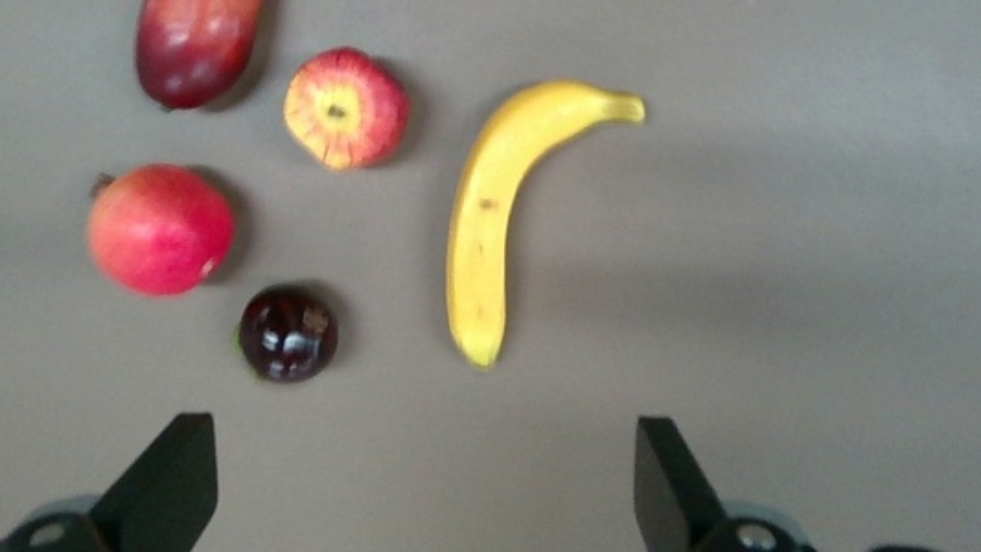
[request] What's the depth to the elongated red-and-yellow fruit seen at [203, 0]?
[reply] 40.1cm
[request] Which way is the elongated red-and-yellow fruit seen at [203, 0], left or right of the gripper jaws?
[reply] left
[request] To reach the pinkish-red round fruit seen at [159, 223], how far do I go left or right, up or down, forward or back?
[reply] left: 16.5cm, up: 1.9cm, forward: 23.9cm
[request] How much left-right adjustment before the fingers are lined up with the apple seen at [346, 111]?
[reply] left: 5.8cm
